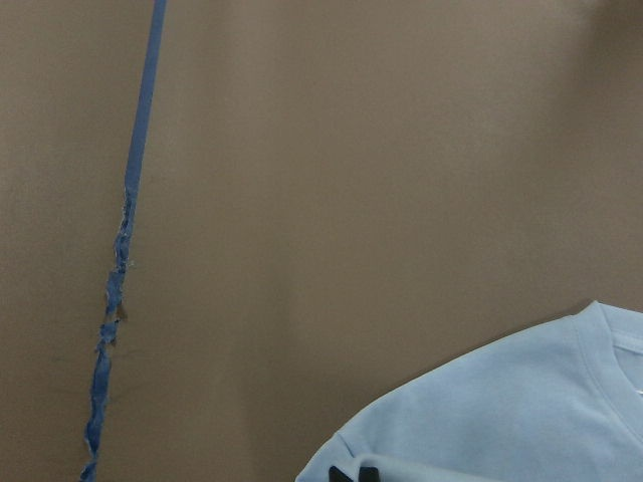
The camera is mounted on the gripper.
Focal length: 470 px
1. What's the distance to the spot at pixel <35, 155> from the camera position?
about 32.1 centimetres
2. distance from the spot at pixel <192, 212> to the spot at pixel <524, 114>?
about 23.5 centimetres
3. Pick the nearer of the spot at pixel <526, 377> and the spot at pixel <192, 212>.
the spot at pixel <526, 377>
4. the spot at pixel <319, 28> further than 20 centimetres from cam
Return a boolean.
true
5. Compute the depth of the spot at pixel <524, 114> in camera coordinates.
about 32.3 centimetres
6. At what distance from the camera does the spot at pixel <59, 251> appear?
about 29.4 centimetres
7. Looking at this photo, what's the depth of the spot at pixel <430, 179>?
about 30.6 centimetres
